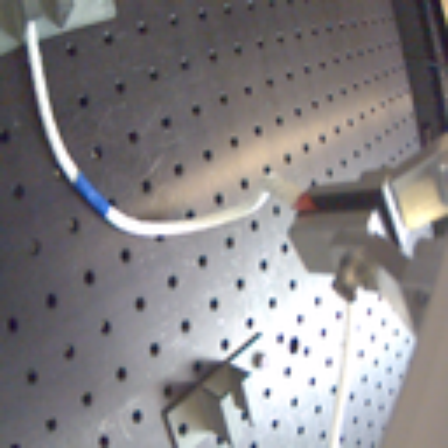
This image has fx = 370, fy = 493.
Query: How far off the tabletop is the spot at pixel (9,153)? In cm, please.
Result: Approx. 0.0 cm.
